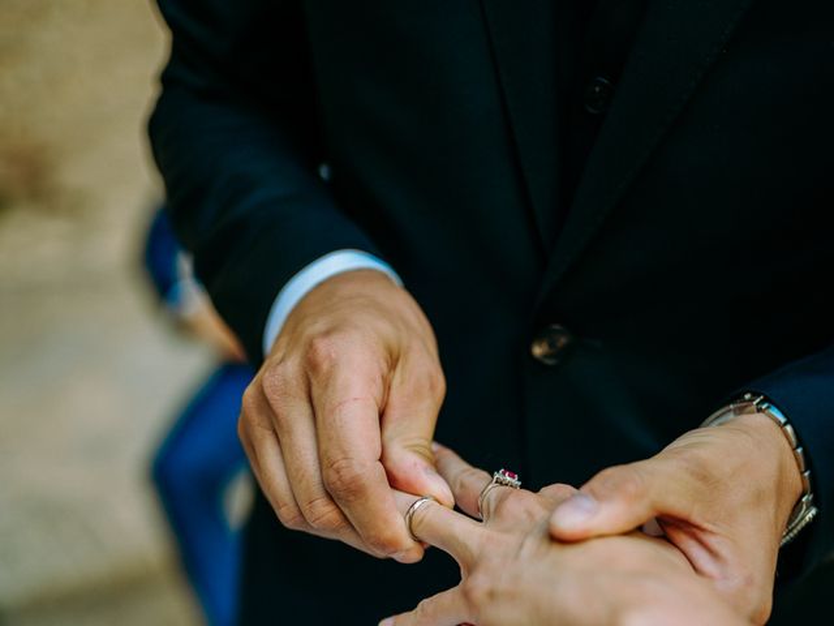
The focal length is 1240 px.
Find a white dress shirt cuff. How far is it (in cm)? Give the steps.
Position in the image: (316, 279)
Edges: (263, 330), (368, 253)
Apparent size = √((368 − 263)² + (330 − 253)²) = 130 px
Real size ≈ 6.9 cm
Depth = focal length × real size / apparent size = 1240 × 6.9 / 130 = 65.8 cm
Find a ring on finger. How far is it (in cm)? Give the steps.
Position in the image: (498, 481)
Edges: (478, 506), (515, 472)
Apparent size = √((515 − 478)² + (506 − 472)²) = 50 px
Real size ≈ 2.2 cm
Depth = focal length × real size / apparent size = 1240 × 2.2 / 50 = 54.6 cm
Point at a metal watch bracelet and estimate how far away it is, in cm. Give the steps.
Position in the image: (799, 455)
Edges: (743, 397), (811, 519)
Apparent size = √((811 − 743)² + (519 − 397)²) = 140 px
Real size ≈ 6.5 cm
Depth = focal length × real size / apparent size = 1240 × 6.5 / 140 = 57.6 cm
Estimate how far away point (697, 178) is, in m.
0.584
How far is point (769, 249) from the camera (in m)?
0.600
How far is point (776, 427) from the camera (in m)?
0.561
